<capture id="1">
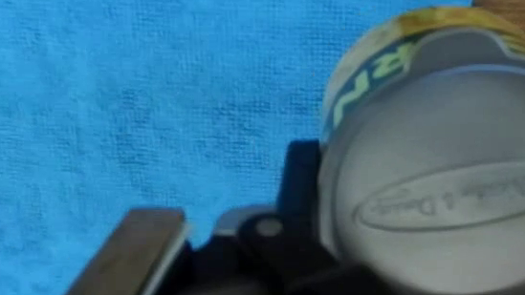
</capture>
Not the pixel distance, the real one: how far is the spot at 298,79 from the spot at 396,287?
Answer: Roughly 4.7 inches.
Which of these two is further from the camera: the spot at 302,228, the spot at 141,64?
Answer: The farther one is the spot at 141,64.
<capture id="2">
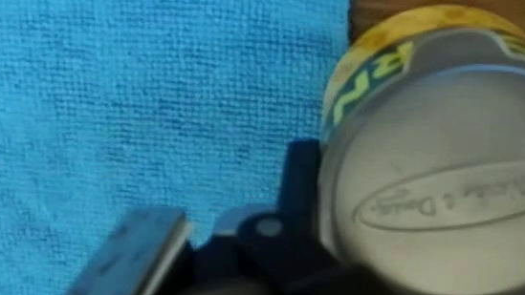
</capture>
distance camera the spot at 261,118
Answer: 8.0 inches or so.
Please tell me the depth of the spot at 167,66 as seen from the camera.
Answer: That's 8.0 inches.
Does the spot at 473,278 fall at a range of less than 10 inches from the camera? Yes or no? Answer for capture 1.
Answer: yes
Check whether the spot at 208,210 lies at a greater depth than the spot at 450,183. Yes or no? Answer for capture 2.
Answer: yes
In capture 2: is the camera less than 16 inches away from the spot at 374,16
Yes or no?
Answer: yes
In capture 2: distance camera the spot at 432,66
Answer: 5.4 inches or so.
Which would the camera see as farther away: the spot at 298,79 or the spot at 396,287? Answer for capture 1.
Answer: That's the spot at 298,79.
